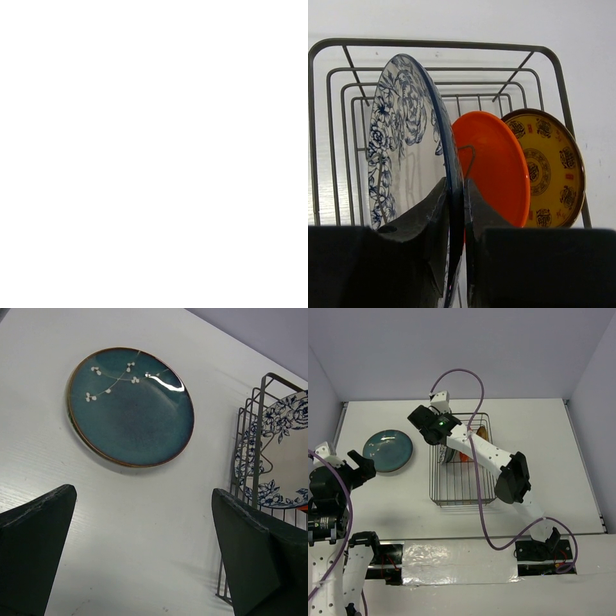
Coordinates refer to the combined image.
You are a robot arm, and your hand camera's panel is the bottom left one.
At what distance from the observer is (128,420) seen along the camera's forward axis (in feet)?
1.376

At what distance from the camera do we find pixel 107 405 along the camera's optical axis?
16.26 inches

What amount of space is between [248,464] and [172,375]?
0.208 meters

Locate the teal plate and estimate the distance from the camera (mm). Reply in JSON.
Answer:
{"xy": [131, 405], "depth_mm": 429}

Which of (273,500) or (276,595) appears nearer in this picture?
(276,595)

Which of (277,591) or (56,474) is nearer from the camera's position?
(277,591)

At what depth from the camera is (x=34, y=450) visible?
36.5cm

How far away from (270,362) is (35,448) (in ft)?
1.923

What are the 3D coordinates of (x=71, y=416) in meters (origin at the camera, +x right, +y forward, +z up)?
(-0.125, 0.381, 0.069)

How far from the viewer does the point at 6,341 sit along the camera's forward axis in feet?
1.297

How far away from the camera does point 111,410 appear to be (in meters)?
0.414

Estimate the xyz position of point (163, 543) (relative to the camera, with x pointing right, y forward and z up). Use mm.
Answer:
(15, 399, -129)

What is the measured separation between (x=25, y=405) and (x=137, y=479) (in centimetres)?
20.6

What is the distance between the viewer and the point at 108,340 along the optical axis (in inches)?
18.48

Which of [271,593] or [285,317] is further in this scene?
[285,317]

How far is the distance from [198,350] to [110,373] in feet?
0.754

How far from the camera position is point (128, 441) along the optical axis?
15.95 inches

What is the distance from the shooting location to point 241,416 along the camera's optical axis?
1.781ft
